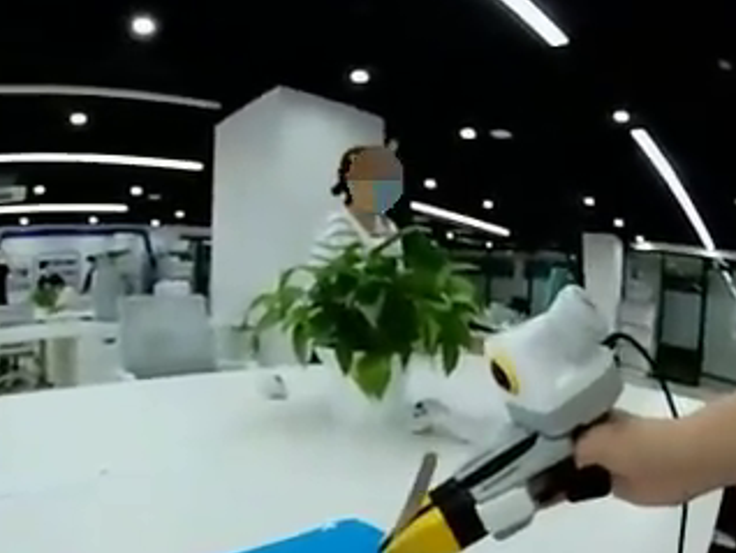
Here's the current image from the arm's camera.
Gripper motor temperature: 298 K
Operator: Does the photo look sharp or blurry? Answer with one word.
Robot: Blurry
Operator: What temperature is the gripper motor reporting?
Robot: 298 K
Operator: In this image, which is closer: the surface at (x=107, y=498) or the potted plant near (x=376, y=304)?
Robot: The surface at (x=107, y=498).
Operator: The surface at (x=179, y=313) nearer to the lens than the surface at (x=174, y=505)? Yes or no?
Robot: No.
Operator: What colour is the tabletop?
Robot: White
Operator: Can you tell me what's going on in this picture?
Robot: A hand holds a grey, white and yellow handheld device over a table with a leafy plant on it, while a person stands behind the plant in a large office-like room.
